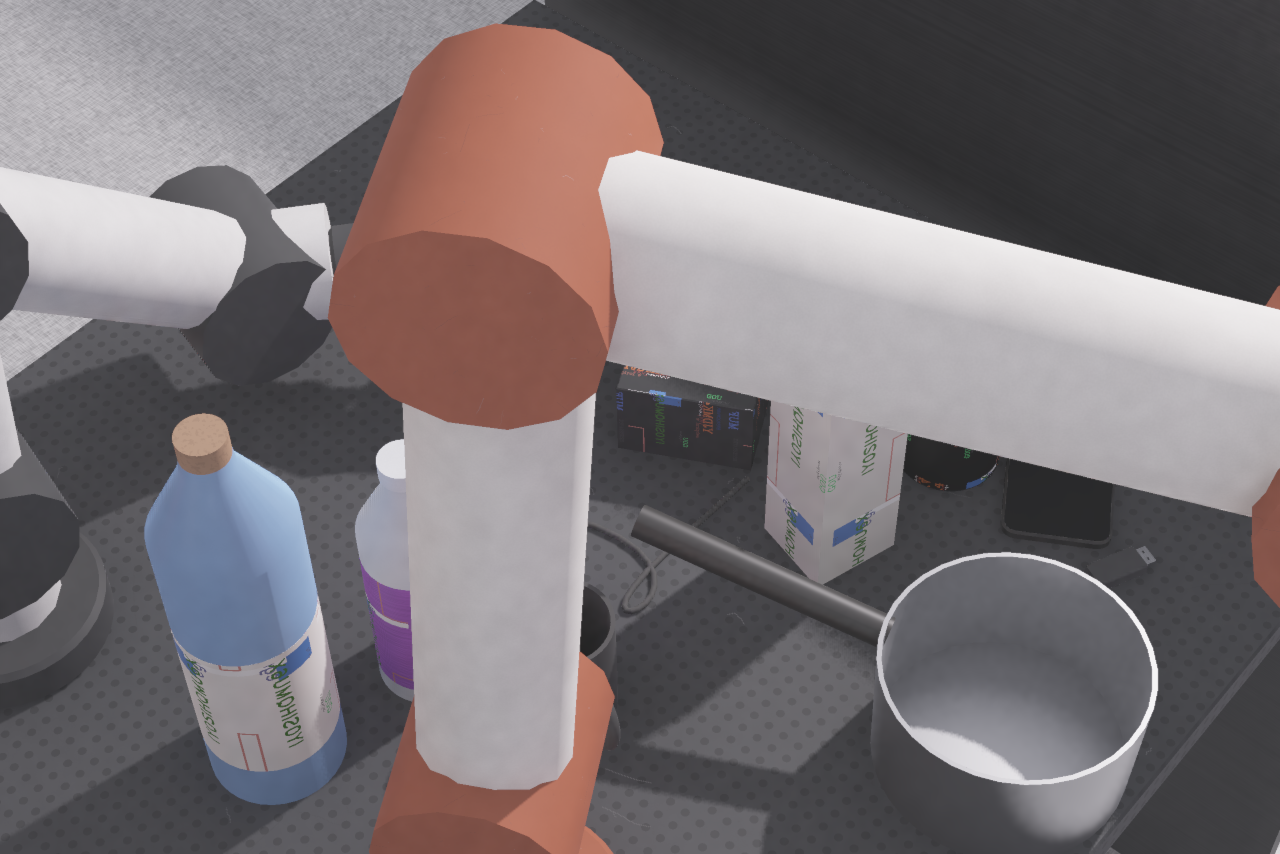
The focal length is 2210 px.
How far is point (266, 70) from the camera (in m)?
2.923
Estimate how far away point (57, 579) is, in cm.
140.2
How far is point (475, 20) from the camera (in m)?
2.985
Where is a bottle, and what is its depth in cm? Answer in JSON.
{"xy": [246, 618], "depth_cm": 124.8}
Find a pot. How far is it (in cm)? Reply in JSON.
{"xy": [980, 689], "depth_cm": 144.5}
